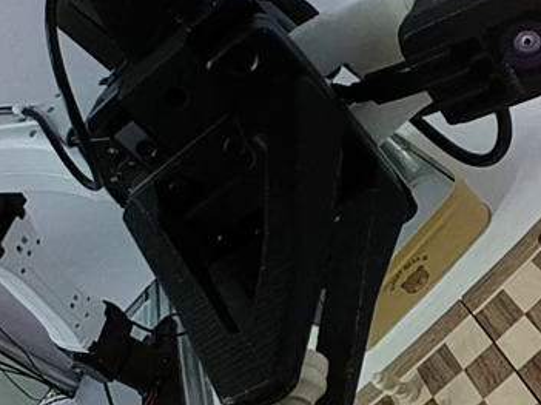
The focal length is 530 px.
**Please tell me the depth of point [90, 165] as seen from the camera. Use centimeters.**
It's about 28.2 centimeters away.

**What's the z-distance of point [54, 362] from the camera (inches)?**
Its depth is about 34.5 inches.

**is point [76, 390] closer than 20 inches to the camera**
No.

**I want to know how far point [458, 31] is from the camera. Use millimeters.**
It's about 125 millimeters away.

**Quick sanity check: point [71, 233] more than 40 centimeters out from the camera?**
Yes.

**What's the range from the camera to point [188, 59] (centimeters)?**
Maybe 13.8 centimeters.

